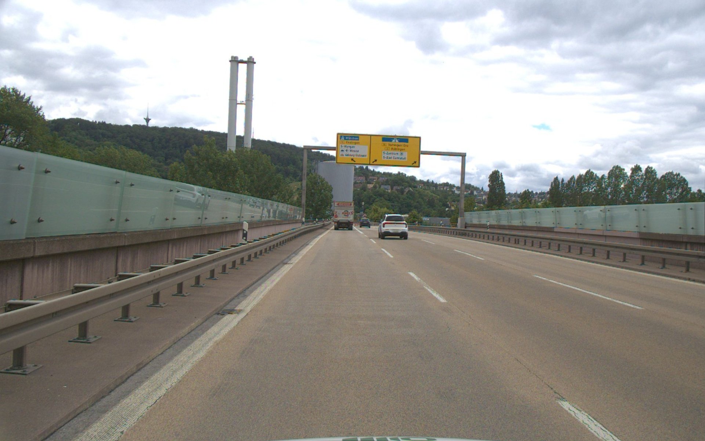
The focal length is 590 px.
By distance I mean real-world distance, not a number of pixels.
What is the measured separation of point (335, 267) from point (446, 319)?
914cm

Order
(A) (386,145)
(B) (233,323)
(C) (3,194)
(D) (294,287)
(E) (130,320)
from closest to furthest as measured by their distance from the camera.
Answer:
(C) (3,194), (E) (130,320), (B) (233,323), (D) (294,287), (A) (386,145)

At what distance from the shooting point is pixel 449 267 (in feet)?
61.6

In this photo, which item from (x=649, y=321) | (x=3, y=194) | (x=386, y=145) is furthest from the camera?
(x=386, y=145)

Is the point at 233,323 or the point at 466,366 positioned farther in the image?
the point at 233,323

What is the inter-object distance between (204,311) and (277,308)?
4.59ft

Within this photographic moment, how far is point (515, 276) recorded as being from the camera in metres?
16.2

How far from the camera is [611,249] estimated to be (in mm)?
22280

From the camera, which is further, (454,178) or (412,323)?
(454,178)

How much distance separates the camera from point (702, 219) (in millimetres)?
18729

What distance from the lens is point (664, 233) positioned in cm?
2081

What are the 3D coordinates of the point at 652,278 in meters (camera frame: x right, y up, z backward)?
(8.15, -1.51, -16.03)

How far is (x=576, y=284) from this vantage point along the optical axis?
14.4 meters

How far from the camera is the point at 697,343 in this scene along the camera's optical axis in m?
7.69

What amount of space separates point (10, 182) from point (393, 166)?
166 ft

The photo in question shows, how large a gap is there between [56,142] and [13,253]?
5733 cm

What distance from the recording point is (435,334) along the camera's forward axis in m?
8.02

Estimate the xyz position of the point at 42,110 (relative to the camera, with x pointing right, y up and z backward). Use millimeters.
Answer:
(-29194, 9888, -56113)

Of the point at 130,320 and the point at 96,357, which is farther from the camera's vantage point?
the point at 130,320

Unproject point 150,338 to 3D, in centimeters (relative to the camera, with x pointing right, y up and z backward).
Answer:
(-241, -134, -710)

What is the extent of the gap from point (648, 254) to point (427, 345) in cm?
1508

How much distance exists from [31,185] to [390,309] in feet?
18.7

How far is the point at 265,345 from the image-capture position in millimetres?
7135
